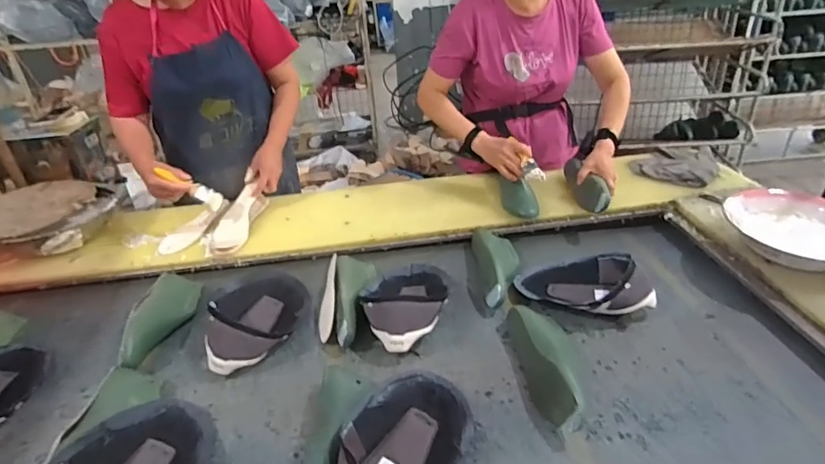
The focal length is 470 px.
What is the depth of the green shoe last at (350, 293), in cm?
94.3
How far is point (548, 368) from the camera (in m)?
0.728
